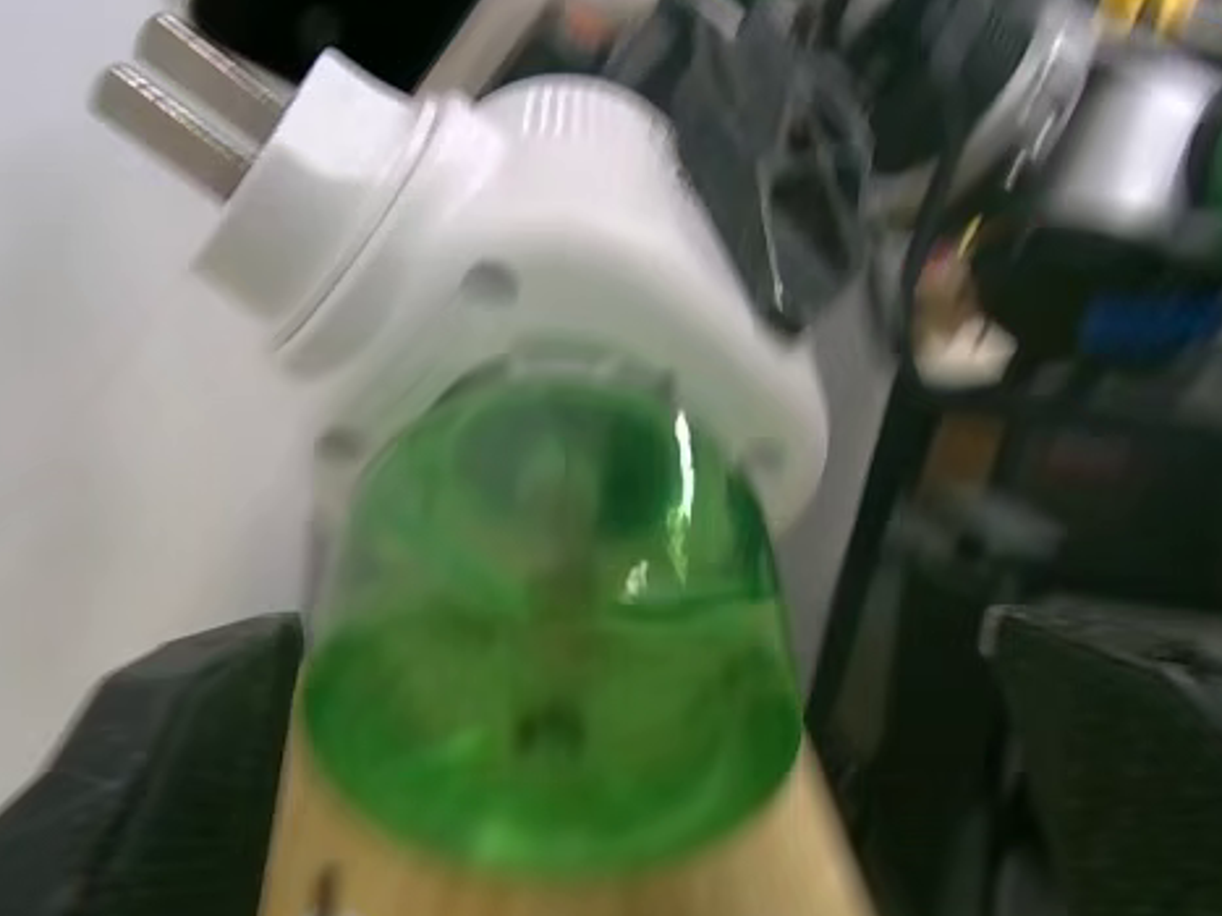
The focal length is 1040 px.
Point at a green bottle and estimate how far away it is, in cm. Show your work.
Location: (550, 687)
Opposite edges: (521, 869), (615, 384)
Size in the image = sqrt((615 - 521)^2 + (869 - 384)^2) = 494 px
True size: about 5.1 cm
Distance = focal length * true size / size in the image = 1040 * 5.1 / 494 = 10.7 cm
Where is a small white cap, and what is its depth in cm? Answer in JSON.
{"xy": [323, 181], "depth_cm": 11.2}
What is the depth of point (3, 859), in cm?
6.2
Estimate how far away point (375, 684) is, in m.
0.102
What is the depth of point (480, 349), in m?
0.111
